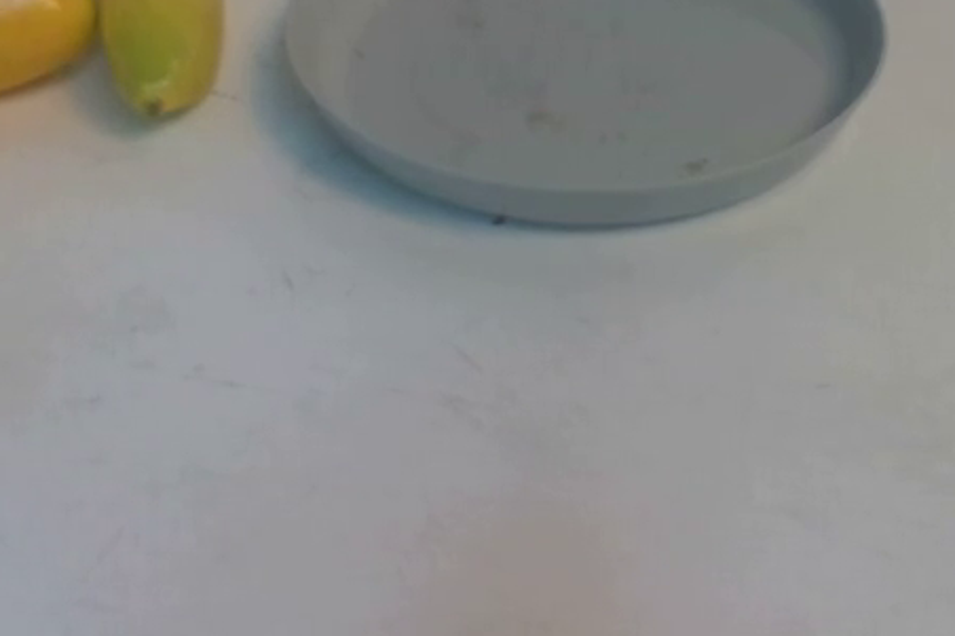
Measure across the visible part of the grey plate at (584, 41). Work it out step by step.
Actual size: about 18.8 cm
Edges: (286, 53), (882, 53)
Size in pixels = 882 - 286 = 596 px
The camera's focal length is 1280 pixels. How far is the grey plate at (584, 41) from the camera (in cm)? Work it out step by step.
Depth = focal length * actual size / size in pixels = 1280 * 18.8 / 596 = 40.4 cm
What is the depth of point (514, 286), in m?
0.344
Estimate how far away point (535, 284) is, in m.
0.345
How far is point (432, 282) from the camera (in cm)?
34.4
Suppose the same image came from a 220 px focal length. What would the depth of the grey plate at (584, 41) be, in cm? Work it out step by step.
Depth = focal length * actual size / size in pixels = 220 * 18.8 / 596 = 6.9 cm
